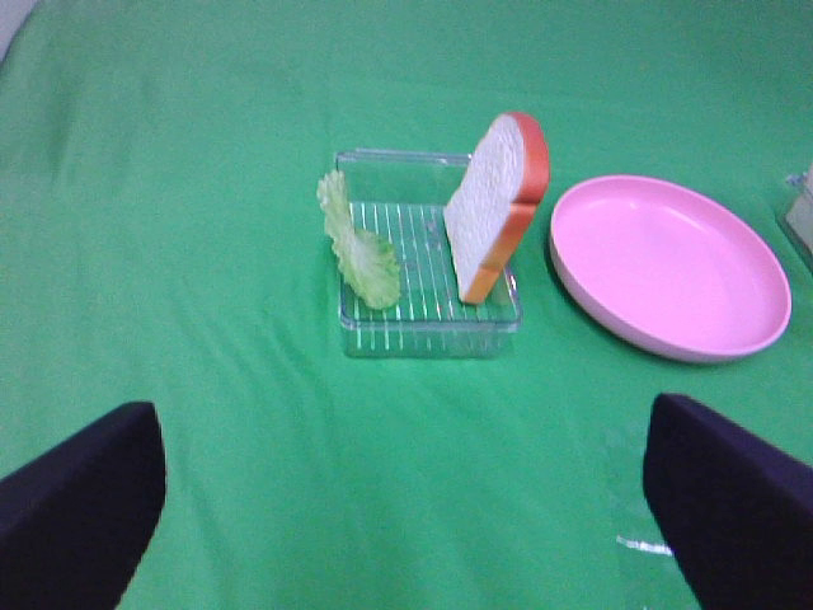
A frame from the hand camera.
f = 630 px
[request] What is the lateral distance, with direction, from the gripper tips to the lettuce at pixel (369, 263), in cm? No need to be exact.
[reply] Left: 2 cm.
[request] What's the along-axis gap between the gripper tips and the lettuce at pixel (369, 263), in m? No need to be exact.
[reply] 0.39 m.
